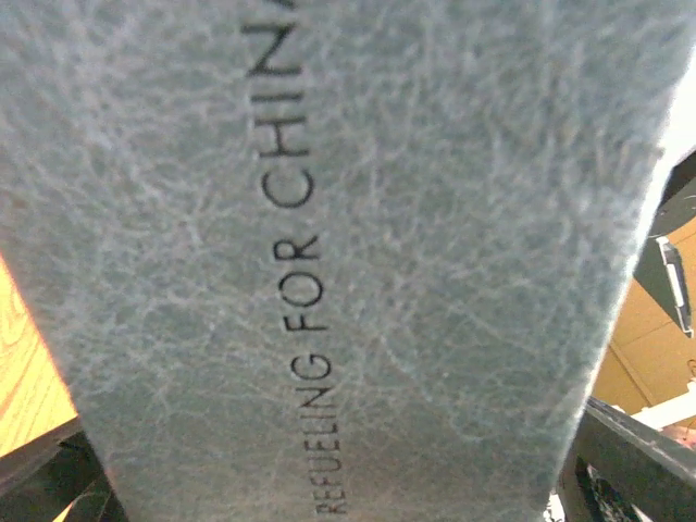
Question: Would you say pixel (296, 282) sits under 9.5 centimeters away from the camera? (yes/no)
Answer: Yes.

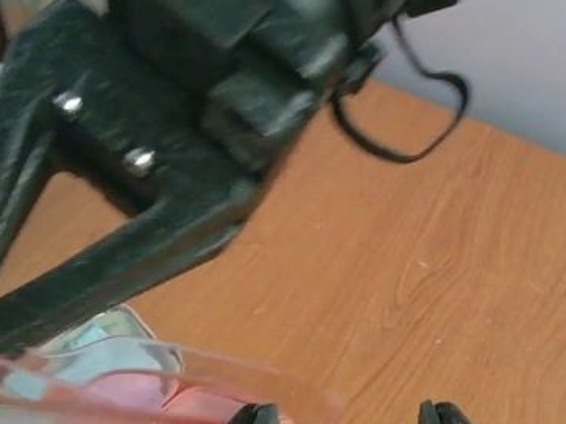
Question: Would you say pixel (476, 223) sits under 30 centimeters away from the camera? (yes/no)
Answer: No.

